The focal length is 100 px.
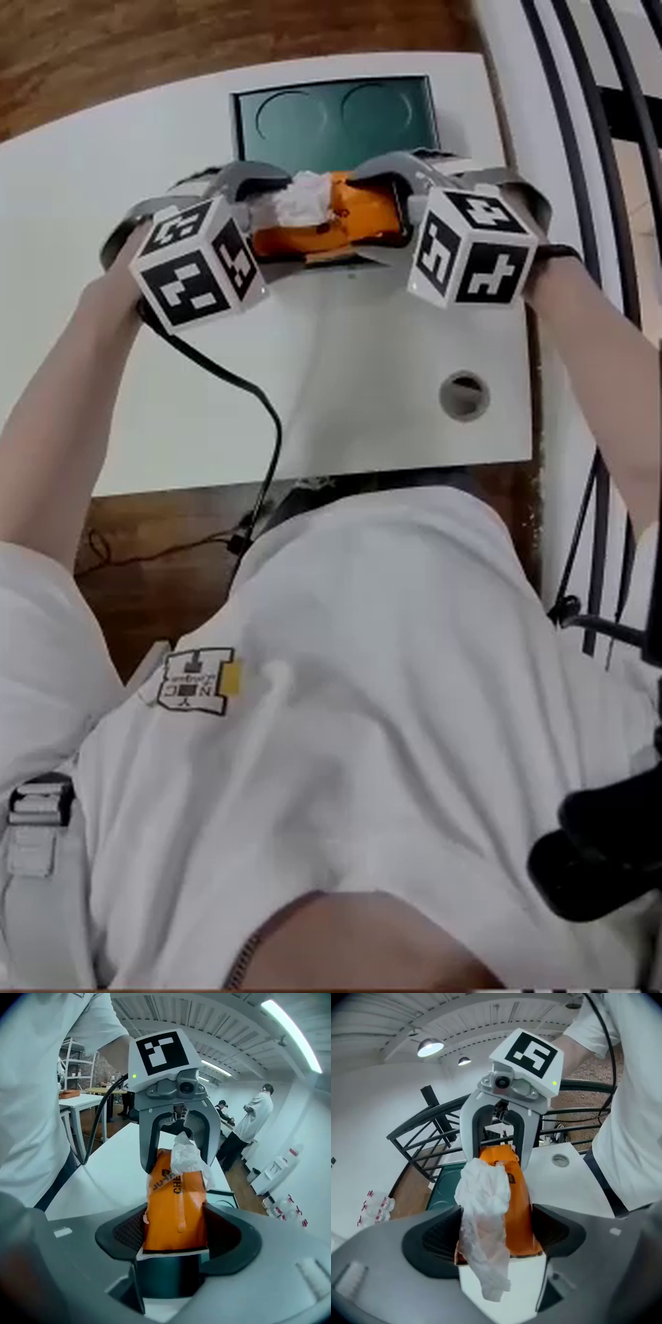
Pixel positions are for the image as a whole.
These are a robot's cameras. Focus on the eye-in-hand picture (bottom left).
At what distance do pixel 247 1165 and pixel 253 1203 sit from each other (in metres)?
1.048

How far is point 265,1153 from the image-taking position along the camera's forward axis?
4.822 ft

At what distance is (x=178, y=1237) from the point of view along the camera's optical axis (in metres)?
0.065

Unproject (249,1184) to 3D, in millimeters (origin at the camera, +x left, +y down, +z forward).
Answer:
(-1685, 531, 1543)

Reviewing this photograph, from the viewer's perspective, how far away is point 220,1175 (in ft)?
1.489

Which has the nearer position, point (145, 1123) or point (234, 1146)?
point (145, 1123)

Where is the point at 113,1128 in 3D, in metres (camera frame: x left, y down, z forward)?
(1.067, -0.619, 1.840)

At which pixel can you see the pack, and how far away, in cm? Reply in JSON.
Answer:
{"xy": [175, 1210], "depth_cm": 7.8}

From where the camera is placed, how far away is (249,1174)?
1.598 meters

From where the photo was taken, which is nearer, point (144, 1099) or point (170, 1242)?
point (170, 1242)

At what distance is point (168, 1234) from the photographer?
6.8cm

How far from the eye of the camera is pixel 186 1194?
8.7cm

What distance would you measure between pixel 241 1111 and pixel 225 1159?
2.169 metres

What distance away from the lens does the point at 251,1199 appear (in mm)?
1241

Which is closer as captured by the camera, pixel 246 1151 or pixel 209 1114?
pixel 209 1114

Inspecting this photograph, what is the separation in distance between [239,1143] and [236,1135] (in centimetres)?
13.6

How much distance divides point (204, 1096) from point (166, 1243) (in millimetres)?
167

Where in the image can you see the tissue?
[189,1155]

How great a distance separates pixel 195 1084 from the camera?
9.2cm
